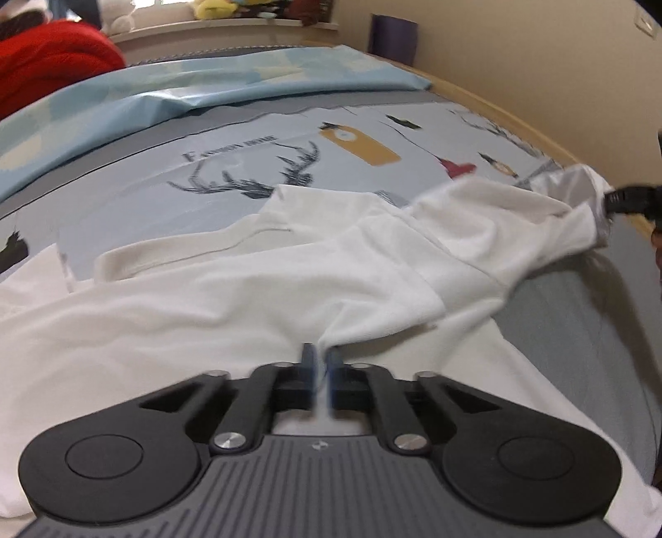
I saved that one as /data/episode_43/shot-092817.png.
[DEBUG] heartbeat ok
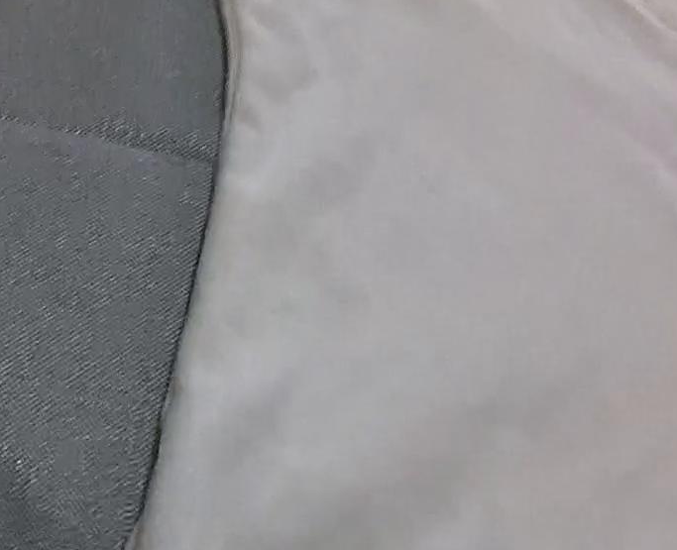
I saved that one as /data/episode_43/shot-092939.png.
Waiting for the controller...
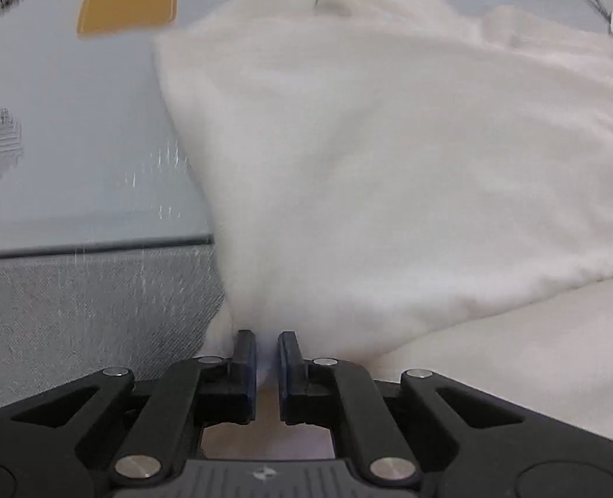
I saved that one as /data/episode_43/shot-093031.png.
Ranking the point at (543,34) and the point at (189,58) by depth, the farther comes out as the point at (543,34).
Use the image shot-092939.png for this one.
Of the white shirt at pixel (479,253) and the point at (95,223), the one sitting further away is the white shirt at pixel (479,253).
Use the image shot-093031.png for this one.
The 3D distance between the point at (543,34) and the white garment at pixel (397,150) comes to 0.19 m.
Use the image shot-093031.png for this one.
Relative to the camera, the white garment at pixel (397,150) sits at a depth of 0.18 m.
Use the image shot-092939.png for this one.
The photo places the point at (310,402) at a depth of 0.21 m.
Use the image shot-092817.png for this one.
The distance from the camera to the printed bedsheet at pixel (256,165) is 0.31 m.
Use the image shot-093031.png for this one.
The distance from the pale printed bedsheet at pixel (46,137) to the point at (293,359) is 0.17 m.
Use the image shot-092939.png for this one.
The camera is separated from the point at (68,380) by 0.18 m.
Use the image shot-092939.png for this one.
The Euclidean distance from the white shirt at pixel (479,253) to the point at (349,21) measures 0.11 m.
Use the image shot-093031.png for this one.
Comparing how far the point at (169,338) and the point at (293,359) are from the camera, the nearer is the point at (293,359).
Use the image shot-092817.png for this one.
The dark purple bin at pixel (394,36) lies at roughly 0.97 m from the camera.
